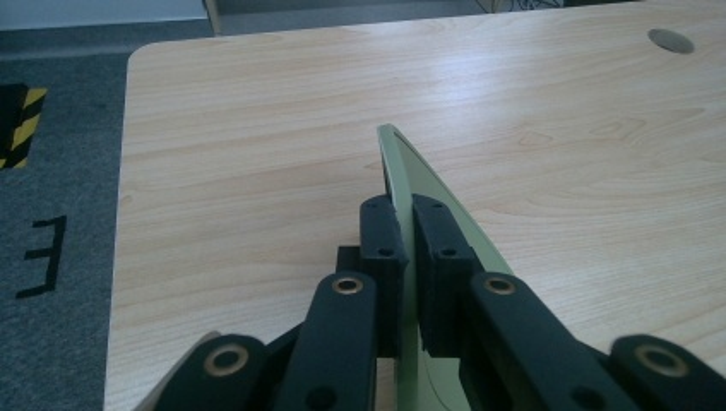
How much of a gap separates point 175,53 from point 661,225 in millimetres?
406

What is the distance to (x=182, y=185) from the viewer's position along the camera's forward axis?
0.244 metres

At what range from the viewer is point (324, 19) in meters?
1.437

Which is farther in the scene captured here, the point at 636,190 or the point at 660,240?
the point at 636,190

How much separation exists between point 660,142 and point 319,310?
0.359 metres

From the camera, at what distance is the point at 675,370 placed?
2.11 inches

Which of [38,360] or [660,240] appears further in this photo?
[38,360]

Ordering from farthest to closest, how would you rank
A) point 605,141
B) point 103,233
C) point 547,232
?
1. point 103,233
2. point 605,141
3. point 547,232

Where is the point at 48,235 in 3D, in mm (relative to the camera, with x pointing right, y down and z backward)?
(-797, 75, -934)

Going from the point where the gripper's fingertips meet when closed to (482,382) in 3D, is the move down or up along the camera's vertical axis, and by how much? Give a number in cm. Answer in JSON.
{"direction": "down", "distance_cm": 2.5}

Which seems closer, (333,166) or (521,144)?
(333,166)

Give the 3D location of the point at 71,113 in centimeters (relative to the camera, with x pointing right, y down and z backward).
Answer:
(-92.7, -29.2, -116.9)

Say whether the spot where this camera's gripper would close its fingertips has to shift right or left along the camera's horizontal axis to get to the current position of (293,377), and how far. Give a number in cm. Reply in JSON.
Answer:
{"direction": "left", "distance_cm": 1.9}

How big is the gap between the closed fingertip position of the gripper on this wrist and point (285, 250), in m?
0.124

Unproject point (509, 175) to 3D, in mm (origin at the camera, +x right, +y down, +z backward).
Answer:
(107, -22, -272)

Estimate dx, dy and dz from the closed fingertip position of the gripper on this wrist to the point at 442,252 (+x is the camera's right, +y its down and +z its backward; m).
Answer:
(0.008, 0.003, 0.033)

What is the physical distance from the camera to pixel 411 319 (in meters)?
0.088

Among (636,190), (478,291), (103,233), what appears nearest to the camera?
(478,291)

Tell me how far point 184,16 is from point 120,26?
0.225m

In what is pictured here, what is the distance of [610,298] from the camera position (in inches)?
8.71

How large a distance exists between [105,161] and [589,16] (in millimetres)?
1208

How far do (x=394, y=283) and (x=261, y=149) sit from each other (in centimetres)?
21.2

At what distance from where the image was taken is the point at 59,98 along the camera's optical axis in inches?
47.34

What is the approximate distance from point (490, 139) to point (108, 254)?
97.6cm

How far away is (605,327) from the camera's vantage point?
8.27 inches

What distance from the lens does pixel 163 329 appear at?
0.625ft

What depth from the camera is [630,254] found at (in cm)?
24.1
